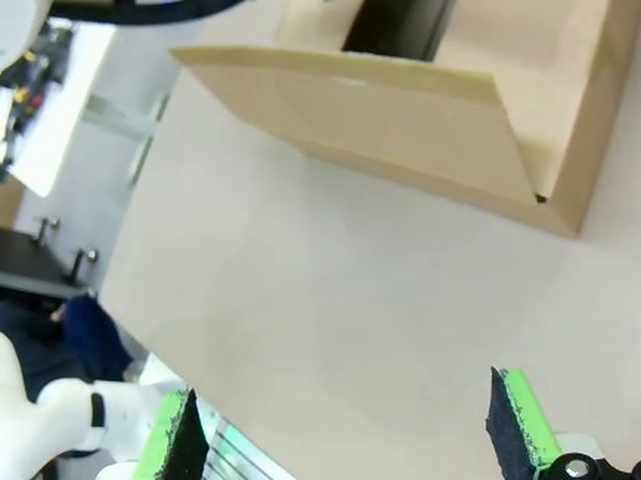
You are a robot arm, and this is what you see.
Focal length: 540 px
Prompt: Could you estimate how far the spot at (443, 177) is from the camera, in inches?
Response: 16.7 inches.

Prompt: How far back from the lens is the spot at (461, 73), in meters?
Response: 0.274 meters.

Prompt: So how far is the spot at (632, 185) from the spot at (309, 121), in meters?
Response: 0.288 meters.

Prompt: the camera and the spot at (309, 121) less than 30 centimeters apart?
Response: Nope.

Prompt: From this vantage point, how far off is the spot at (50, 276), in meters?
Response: 2.740 meters.

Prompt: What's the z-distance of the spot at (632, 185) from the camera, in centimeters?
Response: 40.1 centimeters.

